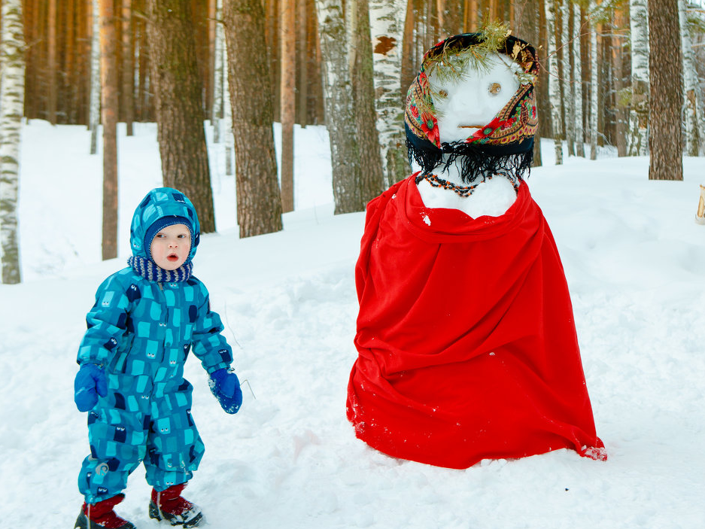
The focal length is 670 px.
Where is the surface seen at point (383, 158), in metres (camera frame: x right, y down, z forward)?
(0.38, -1.31, 8.21)

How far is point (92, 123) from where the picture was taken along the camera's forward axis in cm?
2122

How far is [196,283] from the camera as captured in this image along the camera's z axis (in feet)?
7.94

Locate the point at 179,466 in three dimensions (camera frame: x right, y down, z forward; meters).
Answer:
(-0.60, 0.70, 2.33)

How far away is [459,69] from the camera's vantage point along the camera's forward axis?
9.50 ft

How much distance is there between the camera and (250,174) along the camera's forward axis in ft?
23.8

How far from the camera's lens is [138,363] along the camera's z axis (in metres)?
2.27

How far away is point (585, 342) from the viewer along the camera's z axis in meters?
4.44

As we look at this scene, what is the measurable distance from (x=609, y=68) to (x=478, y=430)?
30.9 metres

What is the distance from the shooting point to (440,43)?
2.93 meters

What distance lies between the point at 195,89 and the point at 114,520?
5939 millimetres

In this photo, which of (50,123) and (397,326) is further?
(50,123)

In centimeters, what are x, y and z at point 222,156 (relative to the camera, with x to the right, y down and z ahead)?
(-418, -346, 2163)

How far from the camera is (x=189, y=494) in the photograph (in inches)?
103

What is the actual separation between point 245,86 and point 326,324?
135 inches

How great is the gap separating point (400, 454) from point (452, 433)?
270 mm

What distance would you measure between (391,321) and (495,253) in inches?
22.1

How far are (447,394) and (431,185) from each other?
0.93 metres

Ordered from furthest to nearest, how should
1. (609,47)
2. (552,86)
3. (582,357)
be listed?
1. (609,47)
2. (552,86)
3. (582,357)

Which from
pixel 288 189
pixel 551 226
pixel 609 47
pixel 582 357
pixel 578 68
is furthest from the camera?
pixel 609 47

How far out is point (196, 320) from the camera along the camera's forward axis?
241 centimetres

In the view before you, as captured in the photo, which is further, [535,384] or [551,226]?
[551,226]

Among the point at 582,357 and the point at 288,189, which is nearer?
the point at 582,357
